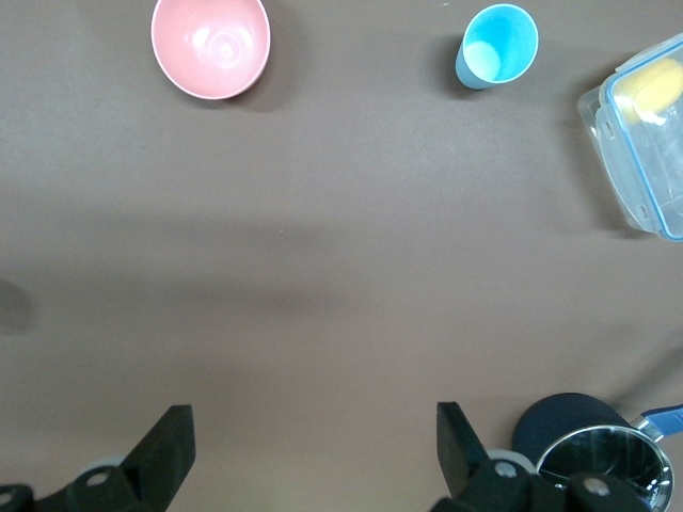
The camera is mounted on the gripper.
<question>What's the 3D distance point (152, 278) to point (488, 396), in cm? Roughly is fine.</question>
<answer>50 cm</answer>
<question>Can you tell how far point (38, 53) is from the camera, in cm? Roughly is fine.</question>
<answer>52 cm</answer>
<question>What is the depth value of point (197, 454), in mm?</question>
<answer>620 mm</answer>
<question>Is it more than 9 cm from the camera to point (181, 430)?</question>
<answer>Yes</answer>
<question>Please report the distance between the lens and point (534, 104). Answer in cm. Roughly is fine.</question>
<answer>51 cm</answer>
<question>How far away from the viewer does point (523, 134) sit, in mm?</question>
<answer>513 mm</answer>
